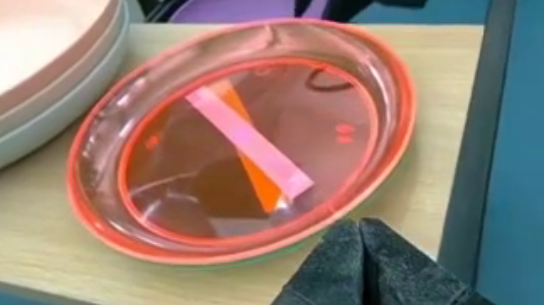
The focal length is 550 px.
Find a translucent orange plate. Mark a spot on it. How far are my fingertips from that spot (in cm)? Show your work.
Where the fingertips would meet: at (363, 251), depth: about 11.0 cm
Translucent orange plate: at (243, 140), depth: about 24.9 cm
Forward = object depth - fingertip depth = 24.9 - 11.0 = 13.9 cm
Right of the fingertips: about -4.2 cm
Down from the fingertips: about -2.6 cm
Straight-line distance = sqrt(forward^2 + right^2 + down^2) = sqrt(13.9^2 + (-4.2)^2 + (-2.6)^2) = 14.8 cm
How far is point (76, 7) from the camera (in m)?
0.33
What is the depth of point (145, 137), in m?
0.26
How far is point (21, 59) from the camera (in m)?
0.34
